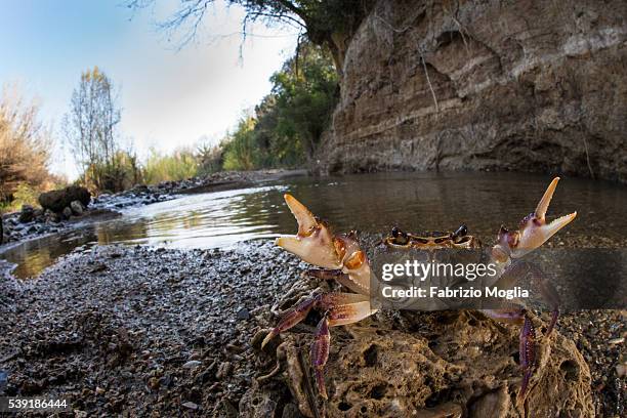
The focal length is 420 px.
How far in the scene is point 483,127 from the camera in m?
10.1

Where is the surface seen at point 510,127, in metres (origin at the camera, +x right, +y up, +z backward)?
(4.32, 1.78, -9.15)

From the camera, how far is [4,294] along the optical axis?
3455 mm

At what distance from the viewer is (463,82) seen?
10.7 m

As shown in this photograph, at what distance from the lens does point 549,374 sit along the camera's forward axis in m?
1.51

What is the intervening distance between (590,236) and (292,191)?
7922mm

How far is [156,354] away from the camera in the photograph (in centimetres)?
219

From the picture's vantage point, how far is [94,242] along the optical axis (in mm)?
6027

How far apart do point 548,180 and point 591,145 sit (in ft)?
2.78

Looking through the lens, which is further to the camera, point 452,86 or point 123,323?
point 452,86

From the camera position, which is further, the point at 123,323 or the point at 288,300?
the point at 123,323

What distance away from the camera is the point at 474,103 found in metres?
10.4

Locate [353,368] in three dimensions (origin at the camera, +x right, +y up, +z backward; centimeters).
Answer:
(14, -55, -145)

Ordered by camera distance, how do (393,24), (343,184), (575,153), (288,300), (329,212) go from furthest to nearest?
1. (393,24)
2. (343,184)
3. (575,153)
4. (329,212)
5. (288,300)

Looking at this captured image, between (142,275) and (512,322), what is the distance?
3082mm

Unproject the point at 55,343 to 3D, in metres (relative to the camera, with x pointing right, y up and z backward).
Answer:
(-1.46, -0.76, -2.37)

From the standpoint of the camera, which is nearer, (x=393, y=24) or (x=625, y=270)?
(x=625, y=270)

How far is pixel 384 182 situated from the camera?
382 inches

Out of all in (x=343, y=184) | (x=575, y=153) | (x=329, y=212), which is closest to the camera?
(x=329, y=212)

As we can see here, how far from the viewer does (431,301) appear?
5.23ft

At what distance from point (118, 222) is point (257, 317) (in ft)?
23.0

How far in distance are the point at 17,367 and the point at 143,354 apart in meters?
0.67

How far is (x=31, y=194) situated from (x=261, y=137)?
15510mm
